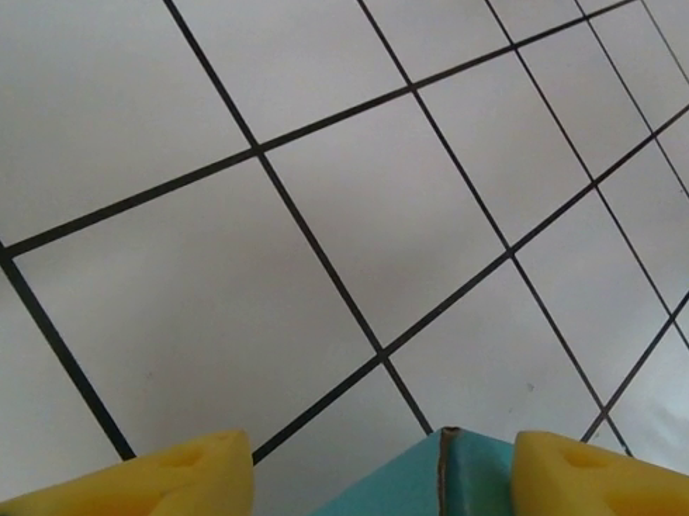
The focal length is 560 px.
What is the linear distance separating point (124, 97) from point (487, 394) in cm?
19.8

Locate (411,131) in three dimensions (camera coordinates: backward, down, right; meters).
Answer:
(-0.278, -0.063, 0.034)

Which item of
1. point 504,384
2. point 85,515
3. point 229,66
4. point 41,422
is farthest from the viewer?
point 504,384

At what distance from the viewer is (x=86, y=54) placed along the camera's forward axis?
20.8 cm

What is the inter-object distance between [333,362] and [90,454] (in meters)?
0.09

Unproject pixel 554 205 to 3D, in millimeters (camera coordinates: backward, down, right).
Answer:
(-317, -30, 122)

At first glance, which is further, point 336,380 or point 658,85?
point 658,85

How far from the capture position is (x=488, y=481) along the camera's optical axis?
0.09 meters

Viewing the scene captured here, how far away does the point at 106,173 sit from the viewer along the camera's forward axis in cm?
19.9

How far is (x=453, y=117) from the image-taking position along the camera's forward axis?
296 mm

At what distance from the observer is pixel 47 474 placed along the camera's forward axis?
167 millimetres

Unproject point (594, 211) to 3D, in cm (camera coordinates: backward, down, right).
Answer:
(-33.4, -2.9, 15.4)

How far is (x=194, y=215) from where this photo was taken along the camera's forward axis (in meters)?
0.21

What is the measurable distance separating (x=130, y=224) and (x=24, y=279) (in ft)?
0.12

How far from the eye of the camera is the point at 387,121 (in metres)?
0.27

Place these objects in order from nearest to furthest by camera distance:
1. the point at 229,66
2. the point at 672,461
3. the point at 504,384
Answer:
the point at 229,66, the point at 504,384, the point at 672,461

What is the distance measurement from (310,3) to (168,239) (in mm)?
141

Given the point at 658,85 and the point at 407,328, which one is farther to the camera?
the point at 658,85

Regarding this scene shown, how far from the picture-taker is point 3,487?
0.529 ft

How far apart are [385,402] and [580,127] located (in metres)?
0.23

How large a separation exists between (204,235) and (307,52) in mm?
106

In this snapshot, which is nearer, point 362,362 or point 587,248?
point 362,362

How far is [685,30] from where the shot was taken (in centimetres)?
47.8
